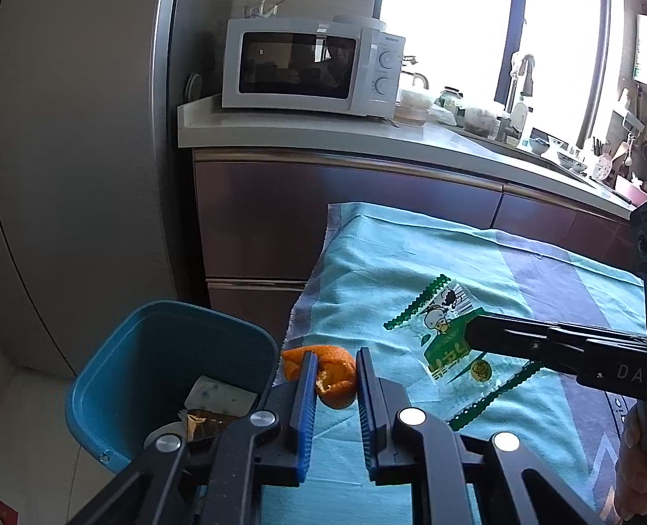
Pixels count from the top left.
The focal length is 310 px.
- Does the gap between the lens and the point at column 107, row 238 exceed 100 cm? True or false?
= False.
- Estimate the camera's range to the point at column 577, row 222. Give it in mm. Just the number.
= 739
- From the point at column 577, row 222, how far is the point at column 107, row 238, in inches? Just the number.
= 50.4
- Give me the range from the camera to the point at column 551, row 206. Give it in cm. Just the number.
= 70.1
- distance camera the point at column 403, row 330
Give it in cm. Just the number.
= 26.1
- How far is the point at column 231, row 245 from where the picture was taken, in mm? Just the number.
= 693
